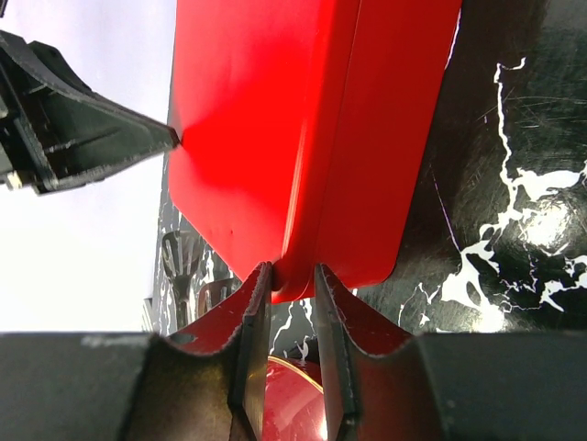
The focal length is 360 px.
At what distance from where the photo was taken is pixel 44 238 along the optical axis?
0.581m

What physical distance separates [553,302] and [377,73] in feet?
0.334

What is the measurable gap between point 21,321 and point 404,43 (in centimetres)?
77.4

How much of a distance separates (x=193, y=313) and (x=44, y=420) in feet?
1.485

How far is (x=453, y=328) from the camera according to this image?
0.154 meters

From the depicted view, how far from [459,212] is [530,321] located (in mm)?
48

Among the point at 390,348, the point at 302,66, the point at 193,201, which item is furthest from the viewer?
the point at 193,201

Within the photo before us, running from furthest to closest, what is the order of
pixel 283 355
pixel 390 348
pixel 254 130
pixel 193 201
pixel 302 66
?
pixel 283 355 > pixel 193 201 > pixel 254 130 > pixel 302 66 > pixel 390 348

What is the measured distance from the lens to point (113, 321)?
29.05 inches

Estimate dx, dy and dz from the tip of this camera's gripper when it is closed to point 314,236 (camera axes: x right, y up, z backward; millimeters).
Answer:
(8, 15, 10)

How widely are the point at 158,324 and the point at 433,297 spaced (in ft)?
1.945

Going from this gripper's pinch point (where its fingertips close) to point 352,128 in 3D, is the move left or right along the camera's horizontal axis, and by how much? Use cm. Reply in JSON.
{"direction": "right", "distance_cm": 2.3}

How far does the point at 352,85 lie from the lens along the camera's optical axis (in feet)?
0.421

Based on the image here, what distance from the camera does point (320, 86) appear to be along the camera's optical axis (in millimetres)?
122

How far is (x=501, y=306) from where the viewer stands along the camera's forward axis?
136 mm

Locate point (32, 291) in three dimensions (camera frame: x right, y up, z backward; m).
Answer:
(-0.461, -0.117, -0.619)

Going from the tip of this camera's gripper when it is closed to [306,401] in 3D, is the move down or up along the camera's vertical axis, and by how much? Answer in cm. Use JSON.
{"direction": "down", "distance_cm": 10.0}

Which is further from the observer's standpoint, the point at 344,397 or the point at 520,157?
the point at 520,157

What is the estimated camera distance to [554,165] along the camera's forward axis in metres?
0.120

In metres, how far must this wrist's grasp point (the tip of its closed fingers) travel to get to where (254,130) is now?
0.063

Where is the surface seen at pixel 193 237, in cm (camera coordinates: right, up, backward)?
(-13.0, -1.6, -44.8)

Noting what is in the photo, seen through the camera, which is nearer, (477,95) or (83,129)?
(477,95)

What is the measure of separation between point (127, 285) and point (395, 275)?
2.163 ft

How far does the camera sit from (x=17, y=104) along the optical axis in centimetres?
21.9

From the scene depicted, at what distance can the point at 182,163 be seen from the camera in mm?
244

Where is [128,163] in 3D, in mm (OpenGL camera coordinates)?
(-115, 41, -243)

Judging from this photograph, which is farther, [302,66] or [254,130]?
[254,130]
